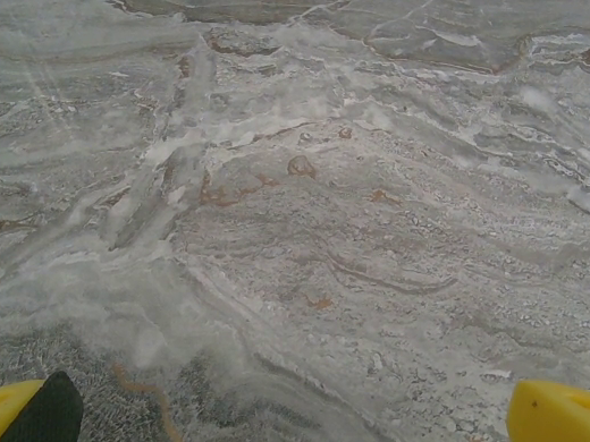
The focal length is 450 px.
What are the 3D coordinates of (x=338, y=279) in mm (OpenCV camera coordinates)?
(17, 24, 179)

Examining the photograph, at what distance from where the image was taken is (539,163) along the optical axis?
22.1cm

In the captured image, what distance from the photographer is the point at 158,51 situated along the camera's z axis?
11.39 inches

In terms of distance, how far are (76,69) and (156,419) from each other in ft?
0.753

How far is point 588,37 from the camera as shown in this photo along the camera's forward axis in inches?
11.56

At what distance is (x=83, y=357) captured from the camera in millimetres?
158

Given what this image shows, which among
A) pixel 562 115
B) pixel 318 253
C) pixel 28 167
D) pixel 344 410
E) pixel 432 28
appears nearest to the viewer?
pixel 344 410

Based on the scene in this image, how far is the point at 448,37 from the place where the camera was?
0.971ft

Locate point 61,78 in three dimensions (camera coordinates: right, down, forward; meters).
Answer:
(-0.144, -0.088, 0.272)

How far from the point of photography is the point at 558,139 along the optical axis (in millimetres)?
232

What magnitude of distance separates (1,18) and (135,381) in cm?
31.0

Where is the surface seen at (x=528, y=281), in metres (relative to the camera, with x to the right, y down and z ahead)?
(0.093, 0.024, 0.178)

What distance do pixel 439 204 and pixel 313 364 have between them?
95mm

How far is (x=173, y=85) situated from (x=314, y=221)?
0.436 ft

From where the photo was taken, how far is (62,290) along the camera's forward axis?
17.6 centimetres

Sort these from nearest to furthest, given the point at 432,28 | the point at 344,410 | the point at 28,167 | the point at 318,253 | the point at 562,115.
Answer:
1. the point at 344,410
2. the point at 318,253
3. the point at 28,167
4. the point at 562,115
5. the point at 432,28

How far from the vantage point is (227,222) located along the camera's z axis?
0.198 meters

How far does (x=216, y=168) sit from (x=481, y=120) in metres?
0.143

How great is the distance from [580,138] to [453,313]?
131 millimetres

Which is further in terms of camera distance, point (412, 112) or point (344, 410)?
point (412, 112)

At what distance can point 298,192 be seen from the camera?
0.687 feet

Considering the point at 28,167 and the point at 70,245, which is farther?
the point at 28,167

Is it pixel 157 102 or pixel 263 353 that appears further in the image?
pixel 157 102
